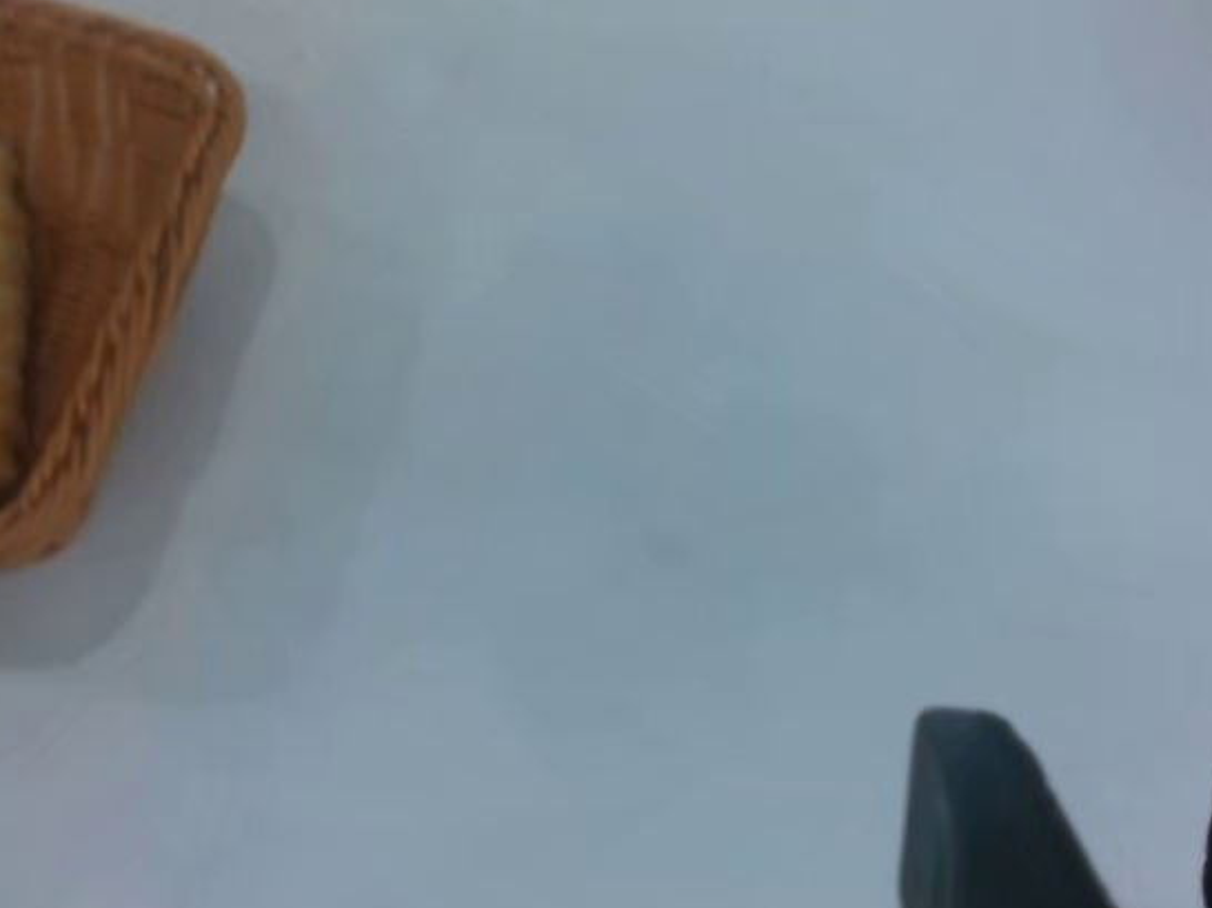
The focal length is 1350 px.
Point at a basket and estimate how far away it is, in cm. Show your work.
Pixel: (120, 118)
Edge pixels: (59, 5), (59, 549)
Size in the image = 549 - 5 = 544 px
Actual size ≈ 18.4 cm
Distance from the camera = focal length × actual size / size in the image = 1350 × 18.4 / 544 = 45.7 cm
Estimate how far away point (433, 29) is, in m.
0.59
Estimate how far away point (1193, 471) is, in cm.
55.7
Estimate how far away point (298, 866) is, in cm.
44.2
